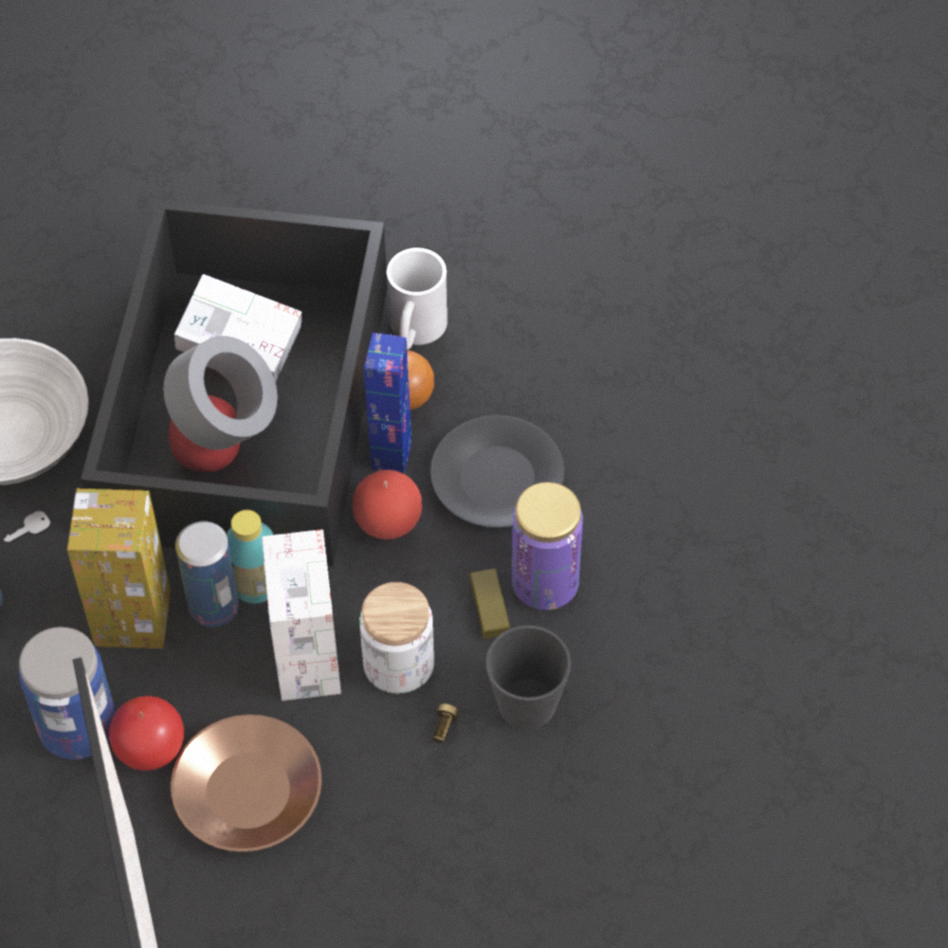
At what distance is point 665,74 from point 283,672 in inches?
38.25

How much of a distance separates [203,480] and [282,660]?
30.2cm

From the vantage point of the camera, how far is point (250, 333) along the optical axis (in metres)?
2.61

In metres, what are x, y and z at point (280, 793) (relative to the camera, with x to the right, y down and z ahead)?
(-0.196, 0.324, 2.414)

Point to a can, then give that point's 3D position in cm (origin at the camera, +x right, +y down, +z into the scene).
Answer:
(207, 574), at (-27.2, 10.2, 242.8)

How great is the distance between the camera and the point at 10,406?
2.68 meters

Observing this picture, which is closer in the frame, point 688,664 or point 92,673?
point 92,673

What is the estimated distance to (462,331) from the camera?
2.74 meters

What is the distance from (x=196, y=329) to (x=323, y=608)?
0.42 metres

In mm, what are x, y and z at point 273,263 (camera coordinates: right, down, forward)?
(-230, -242, 2738)

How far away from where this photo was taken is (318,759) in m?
2.41

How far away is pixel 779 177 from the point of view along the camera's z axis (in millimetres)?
2858

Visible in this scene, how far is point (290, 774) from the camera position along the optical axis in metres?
2.42

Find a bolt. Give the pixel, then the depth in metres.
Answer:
(445,720), 2.445 metres

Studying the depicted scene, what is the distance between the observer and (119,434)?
258.3cm

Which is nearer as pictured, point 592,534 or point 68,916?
point 68,916

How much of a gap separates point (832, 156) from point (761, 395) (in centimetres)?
36.8

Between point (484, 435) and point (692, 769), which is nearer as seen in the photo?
point (692, 769)

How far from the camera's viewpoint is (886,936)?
2.33 meters
